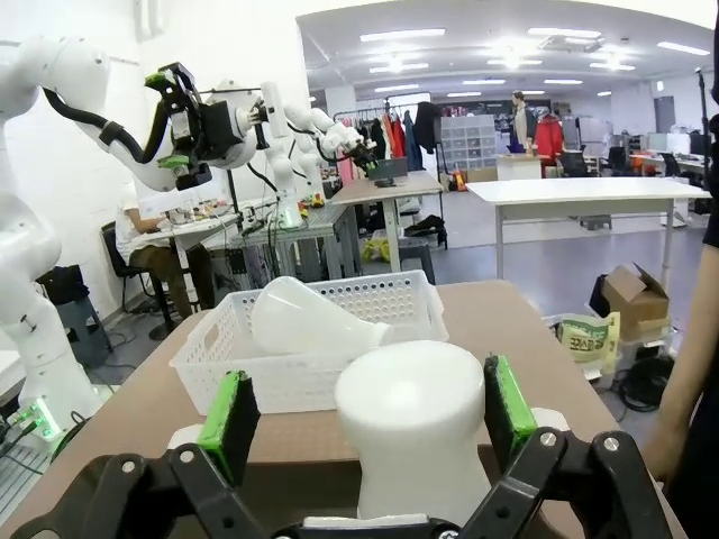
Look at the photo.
What distance separates point x=103, y=110 from the camera? Use feet. A rough figure will do. Use a full sentence.
=> The camera is separated from point x=103, y=110 by 2 feet.
Less than 10 feet between the lens and point x=642, y=346?
=> yes
Range to point x=584, y=21? Use feet. A rough figure will do. Use a full sentence.
=> Looking through the camera, point x=584, y=21 is about 12 feet away.
